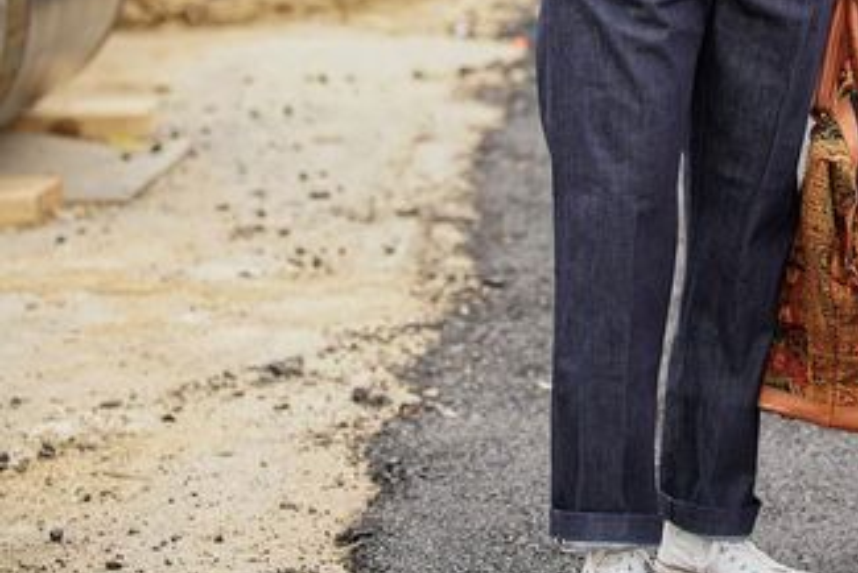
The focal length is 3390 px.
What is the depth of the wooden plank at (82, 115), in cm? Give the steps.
Opposite edges: (20, 122), (159, 126)
Real span ≈ 35.0 cm
Apparent span = √((159 − 20)² + (126 − 122)²) = 139 px
Depth = focal length × real span ÷ apparent span = 3390 × 35.0 ÷ 139 = 853.6 cm
